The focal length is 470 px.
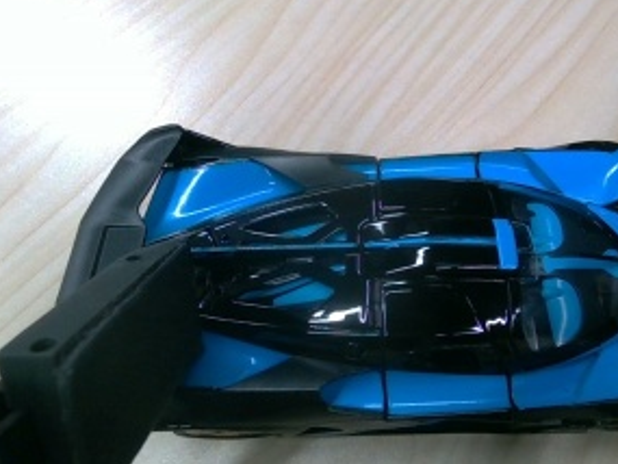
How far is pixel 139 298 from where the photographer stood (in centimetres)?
7.0

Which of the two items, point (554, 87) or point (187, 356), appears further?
point (554, 87)

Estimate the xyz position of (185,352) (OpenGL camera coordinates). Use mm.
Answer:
(-20, -20, -81)

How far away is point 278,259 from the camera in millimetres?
99

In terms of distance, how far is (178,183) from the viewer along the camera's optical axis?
0.369 ft

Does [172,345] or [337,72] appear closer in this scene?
[172,345]

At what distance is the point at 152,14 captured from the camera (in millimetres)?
194

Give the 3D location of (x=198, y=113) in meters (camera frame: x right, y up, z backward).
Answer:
(-0.037, 0.040, -0.165)

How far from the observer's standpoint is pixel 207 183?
4.41 inches

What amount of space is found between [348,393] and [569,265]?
53mm

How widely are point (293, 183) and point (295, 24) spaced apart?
0.10 meters

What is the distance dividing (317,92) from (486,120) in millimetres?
58

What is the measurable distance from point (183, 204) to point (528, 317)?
3.08 inches

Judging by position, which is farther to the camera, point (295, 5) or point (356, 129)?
point (295, 5)

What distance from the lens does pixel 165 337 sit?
0.08 m

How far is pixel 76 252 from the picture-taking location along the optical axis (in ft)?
0.32

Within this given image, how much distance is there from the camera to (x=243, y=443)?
112 mm

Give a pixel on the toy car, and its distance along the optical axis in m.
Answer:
(395, 295), 0.092 m
